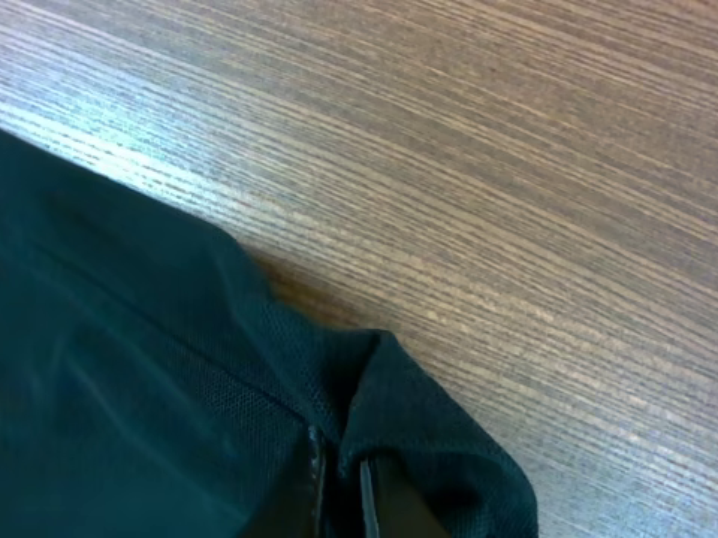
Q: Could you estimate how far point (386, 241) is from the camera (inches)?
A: 7.0 inches
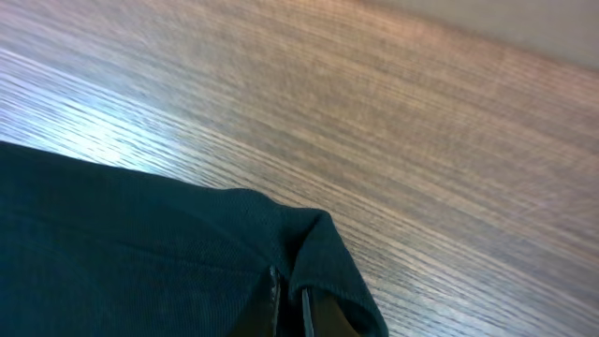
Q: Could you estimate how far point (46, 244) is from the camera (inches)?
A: 5.5 inches
